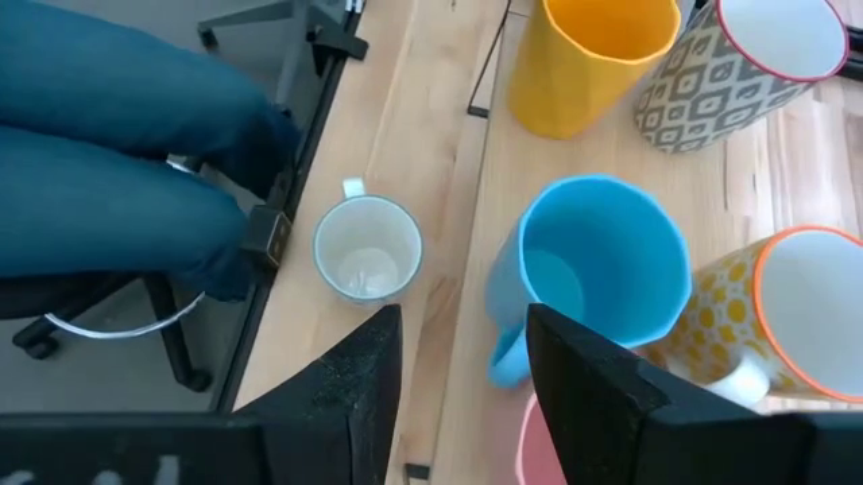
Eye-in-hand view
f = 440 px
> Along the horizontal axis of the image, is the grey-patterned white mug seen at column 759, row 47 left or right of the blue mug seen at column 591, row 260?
right
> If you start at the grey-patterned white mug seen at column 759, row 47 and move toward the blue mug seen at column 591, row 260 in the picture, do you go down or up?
down
